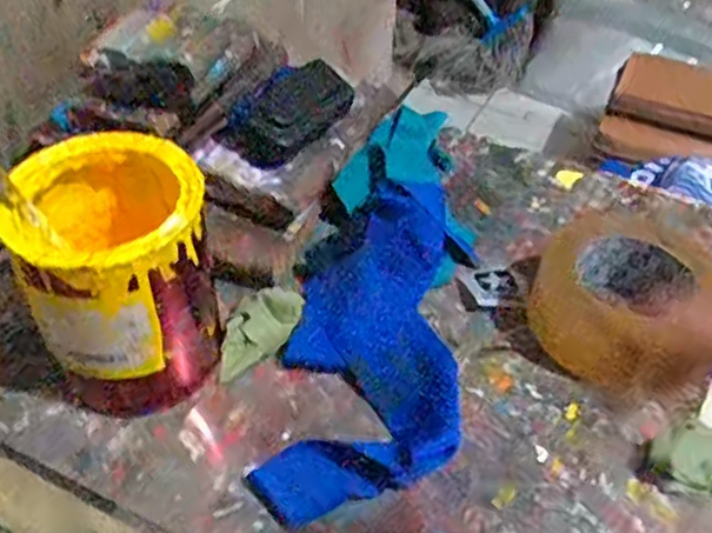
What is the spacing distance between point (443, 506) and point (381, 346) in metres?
0.11

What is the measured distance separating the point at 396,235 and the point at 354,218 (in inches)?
1.31

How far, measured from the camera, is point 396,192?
0.58 metres

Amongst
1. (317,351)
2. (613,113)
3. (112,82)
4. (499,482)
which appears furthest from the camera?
(613,113)

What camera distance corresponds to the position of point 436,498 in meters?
0.43

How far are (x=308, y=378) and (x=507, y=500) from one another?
0.14 metres

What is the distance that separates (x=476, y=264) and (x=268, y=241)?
0.15m

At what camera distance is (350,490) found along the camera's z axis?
43.5 cm

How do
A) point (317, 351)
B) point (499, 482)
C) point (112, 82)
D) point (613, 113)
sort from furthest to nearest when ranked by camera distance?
point (613, 113)
point (112, 82)
point (317, 351)
point (499, 482)

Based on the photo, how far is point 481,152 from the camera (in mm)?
654

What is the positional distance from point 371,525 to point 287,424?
0.08m

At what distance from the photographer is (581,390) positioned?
487mm

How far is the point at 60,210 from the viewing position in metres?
0.46

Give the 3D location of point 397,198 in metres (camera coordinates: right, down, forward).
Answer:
(0.031, -0.051, 0.574)

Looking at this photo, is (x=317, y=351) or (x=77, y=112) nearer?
(x=317, y=351)

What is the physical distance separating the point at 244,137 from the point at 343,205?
0.09 m

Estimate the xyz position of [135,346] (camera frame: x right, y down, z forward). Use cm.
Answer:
(-12.3, 4.5, 42.6)

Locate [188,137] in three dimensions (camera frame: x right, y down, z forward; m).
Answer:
(-0.125, -0.097, 0.568)

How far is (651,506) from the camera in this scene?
0.43 metres

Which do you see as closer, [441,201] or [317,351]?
[317,351]

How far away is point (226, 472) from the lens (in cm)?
44.3

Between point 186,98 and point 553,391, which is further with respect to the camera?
point 186,98

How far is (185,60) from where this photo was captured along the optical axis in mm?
528
